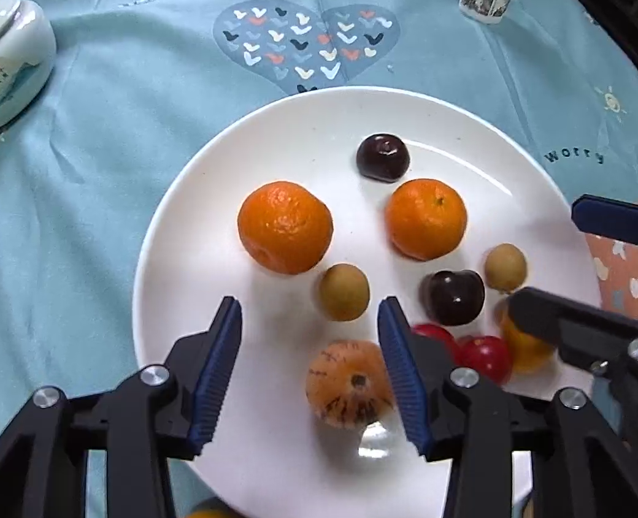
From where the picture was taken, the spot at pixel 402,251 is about 20.3 centimetres away.
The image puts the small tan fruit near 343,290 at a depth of 17.7 centimetres.
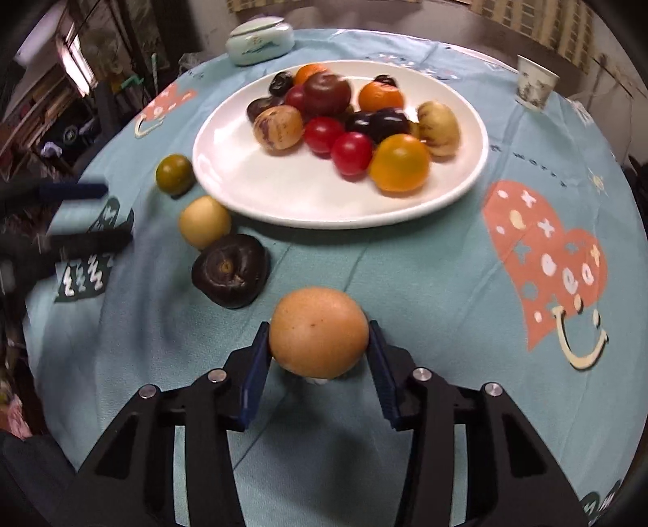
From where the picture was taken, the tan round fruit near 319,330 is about 9.7 centimetres away.
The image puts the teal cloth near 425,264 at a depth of 14.4 centimetres.
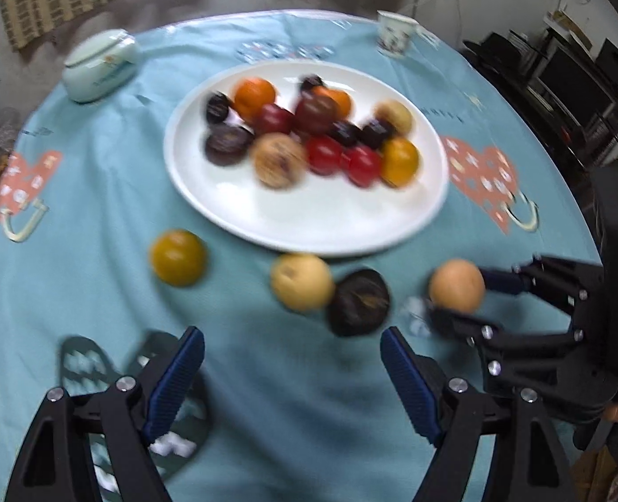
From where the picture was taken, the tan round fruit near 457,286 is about 16.5 centimetres away.
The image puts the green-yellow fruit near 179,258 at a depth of 16.0 centimetres.
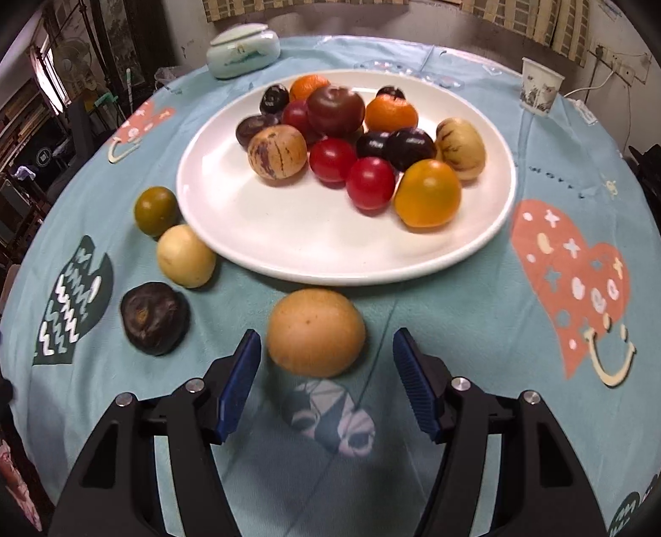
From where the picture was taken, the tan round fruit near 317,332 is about 10.6 centimetres away.
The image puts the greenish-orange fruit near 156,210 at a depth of 15.6 centimetres.
